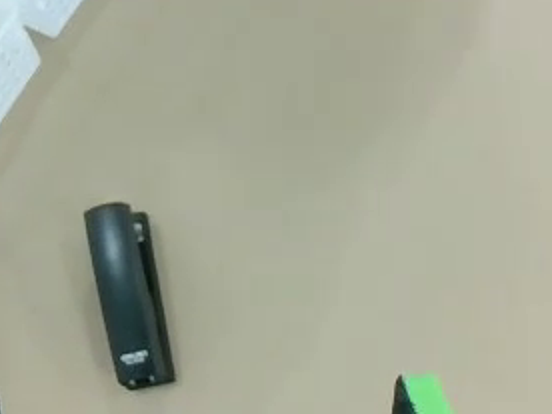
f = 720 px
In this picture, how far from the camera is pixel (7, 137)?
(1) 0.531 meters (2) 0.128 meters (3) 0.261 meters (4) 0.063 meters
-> (1) 0.531 meters
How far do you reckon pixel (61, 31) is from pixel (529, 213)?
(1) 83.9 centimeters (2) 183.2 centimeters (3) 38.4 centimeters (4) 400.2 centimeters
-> (3) 38.4 centimeters
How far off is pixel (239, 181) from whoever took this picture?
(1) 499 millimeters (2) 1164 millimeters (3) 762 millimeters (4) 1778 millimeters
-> (1) 499 millimeters
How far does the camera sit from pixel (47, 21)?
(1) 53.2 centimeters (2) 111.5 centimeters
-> (1) 53.2 centimeters
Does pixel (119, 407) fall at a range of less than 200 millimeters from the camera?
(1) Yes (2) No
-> (2) No
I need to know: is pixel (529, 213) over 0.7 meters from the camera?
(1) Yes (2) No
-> (2) No
